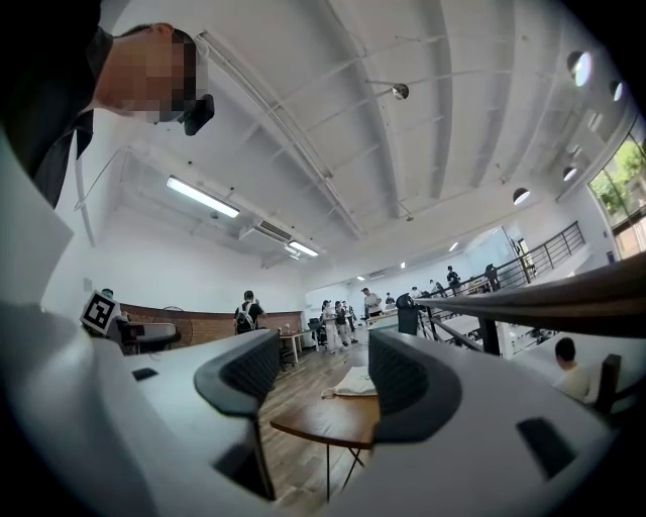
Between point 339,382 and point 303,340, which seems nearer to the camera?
point 339,382

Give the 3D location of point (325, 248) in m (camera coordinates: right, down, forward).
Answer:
(0.105, -0.252, 5.412)

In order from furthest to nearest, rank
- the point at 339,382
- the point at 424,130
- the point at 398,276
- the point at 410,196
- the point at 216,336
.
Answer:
the point at 398,276, the point at 410,196, the point at 216,336, the point at 424,130, the point at 339,382

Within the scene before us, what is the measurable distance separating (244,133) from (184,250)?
260.3 cm

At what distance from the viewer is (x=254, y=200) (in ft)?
9.292

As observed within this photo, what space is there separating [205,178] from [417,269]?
22.085 ft

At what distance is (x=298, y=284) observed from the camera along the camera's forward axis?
5521 mm

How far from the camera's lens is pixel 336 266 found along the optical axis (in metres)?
5.221

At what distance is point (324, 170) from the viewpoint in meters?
2.544

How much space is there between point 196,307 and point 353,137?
4.359 meters

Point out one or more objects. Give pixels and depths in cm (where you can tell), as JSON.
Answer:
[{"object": "distant table", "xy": [333, 419]}, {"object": "bag", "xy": [353, 382], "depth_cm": 60.1}]

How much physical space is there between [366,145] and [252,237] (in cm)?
279.4

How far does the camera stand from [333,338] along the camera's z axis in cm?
408.1

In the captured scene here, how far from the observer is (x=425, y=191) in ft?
12.242

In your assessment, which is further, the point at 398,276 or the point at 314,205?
the point at 398,276

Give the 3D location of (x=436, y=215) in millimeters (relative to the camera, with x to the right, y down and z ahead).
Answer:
(3501, -1241, 3953)

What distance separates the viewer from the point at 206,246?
304.6 cm

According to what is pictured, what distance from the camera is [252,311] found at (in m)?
2.306
